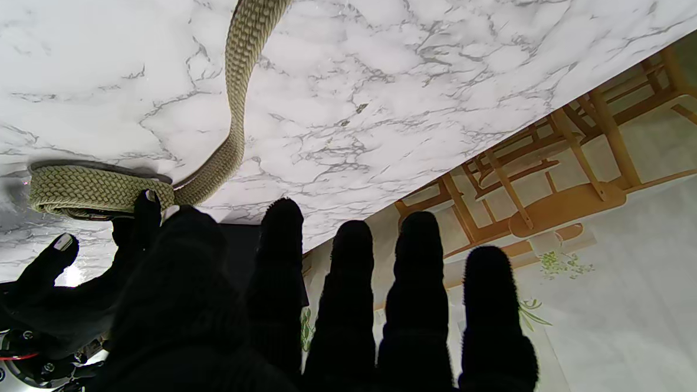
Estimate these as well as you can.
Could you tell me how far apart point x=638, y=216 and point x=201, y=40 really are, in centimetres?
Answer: Approximately 65 centimetres.
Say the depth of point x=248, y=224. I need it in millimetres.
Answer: Approximately 512 millimetres.
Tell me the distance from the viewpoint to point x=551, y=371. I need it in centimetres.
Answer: Approximately 53 centimetres.
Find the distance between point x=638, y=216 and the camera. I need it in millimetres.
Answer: Approximately 524 millimetres.
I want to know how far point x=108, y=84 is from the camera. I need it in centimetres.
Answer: Approximately 20 centimetres.
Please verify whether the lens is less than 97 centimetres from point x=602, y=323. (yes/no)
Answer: Yes.
